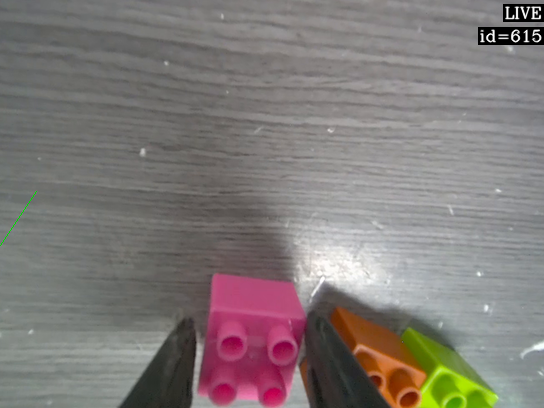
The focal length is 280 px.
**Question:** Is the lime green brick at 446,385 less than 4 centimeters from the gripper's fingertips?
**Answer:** No

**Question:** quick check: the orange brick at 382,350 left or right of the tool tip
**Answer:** Right

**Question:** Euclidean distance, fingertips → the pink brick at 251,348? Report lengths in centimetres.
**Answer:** 0.7 centimeters

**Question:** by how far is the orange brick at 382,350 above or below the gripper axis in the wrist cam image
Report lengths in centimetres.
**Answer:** 0.7 centimeters down

